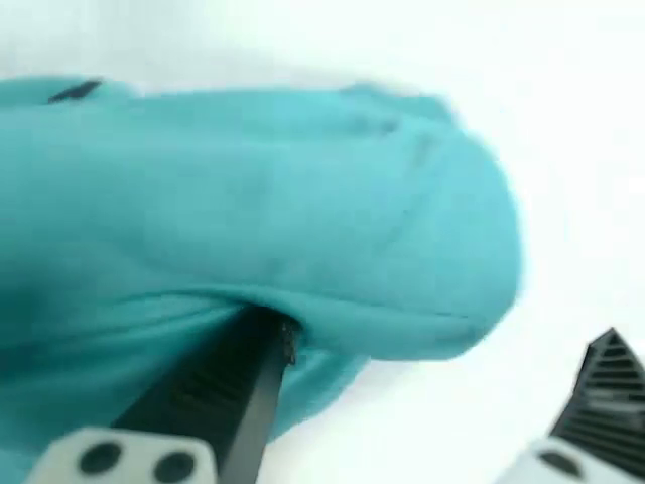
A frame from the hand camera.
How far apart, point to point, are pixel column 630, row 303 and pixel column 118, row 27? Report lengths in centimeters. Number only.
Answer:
19.3
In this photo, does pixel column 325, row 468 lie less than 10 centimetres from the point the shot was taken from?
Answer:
Nope
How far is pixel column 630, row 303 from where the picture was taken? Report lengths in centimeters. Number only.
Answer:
15.3
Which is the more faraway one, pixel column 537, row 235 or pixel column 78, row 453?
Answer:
pixel column 537, row 235
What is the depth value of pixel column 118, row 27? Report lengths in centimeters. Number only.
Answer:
14.9
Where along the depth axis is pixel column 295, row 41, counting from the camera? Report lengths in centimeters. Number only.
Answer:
14.8
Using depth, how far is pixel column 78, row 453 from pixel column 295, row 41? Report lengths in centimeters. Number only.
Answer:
12.7
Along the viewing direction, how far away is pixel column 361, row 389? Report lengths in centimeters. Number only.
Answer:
16.2
